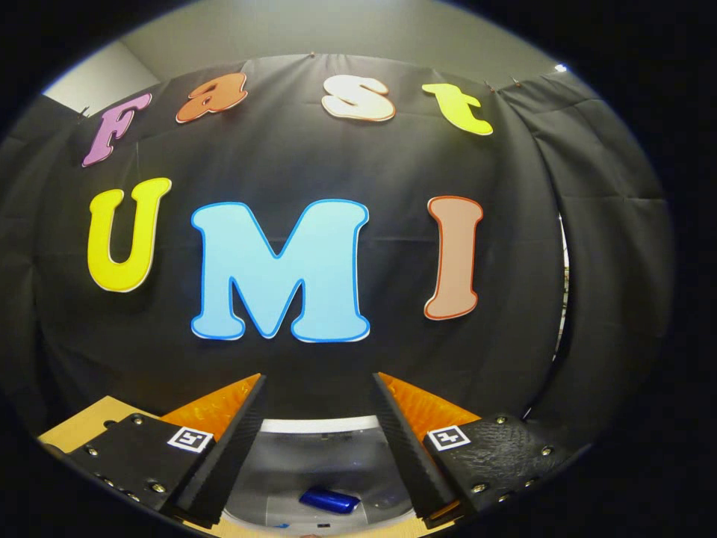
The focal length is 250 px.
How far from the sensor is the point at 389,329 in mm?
468

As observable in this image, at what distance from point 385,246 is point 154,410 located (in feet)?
2.60

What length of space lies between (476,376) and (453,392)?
8.0 centimetres

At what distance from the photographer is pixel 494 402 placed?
51.8 cm

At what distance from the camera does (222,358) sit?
392 mm

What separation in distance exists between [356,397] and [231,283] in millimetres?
386

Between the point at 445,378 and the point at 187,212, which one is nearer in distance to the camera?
the point at 187,212

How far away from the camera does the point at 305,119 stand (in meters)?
0.44

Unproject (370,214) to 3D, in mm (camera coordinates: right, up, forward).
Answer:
(26, 120, 448)

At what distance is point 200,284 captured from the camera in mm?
381

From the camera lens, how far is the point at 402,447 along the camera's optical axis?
7.2 centimetres

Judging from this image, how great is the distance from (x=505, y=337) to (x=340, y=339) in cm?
45.4

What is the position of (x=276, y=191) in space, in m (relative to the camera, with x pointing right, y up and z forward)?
(-0.153, 0.172, 0.416)

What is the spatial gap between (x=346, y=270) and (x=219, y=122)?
0.51 meters

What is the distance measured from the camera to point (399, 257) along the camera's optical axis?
18.13 inches

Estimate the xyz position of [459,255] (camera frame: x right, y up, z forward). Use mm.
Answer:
(229, 34, 498)

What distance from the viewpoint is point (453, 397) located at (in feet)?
1.74

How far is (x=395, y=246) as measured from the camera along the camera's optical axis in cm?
45.8

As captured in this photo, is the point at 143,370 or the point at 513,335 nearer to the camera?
the point at 143,370

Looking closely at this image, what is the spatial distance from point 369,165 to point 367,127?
13.0 cm

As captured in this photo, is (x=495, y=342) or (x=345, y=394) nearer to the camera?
(x=345, y=394)
